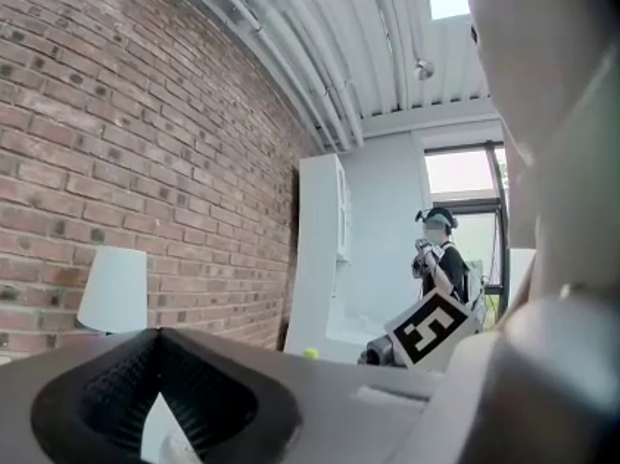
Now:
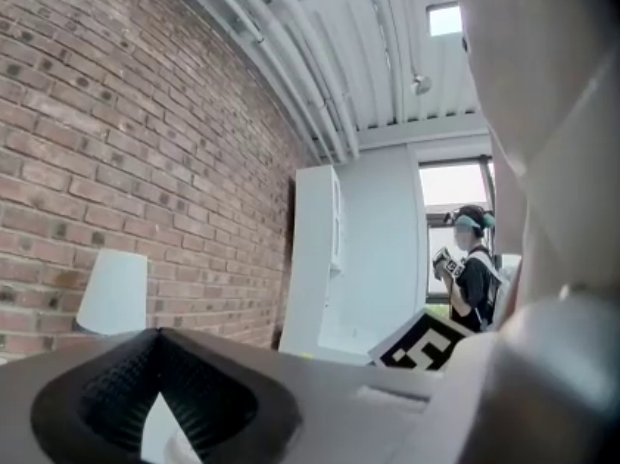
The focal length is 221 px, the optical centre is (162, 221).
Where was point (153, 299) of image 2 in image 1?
[156, 294]
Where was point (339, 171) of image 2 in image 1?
[343, 160]
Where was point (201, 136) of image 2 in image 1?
[200, 128]
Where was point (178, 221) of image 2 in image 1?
[179, 215]
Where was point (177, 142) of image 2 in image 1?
[175, 135]
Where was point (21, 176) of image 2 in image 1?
[17, 175]
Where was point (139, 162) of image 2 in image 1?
[136, 157]
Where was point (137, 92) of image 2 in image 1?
[133, 85]
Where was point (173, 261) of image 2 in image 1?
[175, 255]
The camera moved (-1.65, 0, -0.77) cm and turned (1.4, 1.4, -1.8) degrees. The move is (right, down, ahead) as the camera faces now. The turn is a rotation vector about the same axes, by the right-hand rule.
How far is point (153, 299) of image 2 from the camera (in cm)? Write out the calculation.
Match in image 1: (156, 294)
Lens distortion: small
With the camera's turn undone = (156, 294) rotated by (-1.4, -1.4, 1.8) degrees = (148, 300)
Parallax in x = 148 - 153 = -5 px, too small to triangulate
Estimated depth ≈ 71.2 cm
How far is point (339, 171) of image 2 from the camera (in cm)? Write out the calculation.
Match in image 1: (343, 160)
Lens distortion: too large to triangulate
Estimated depth ≈ 234.6 cm
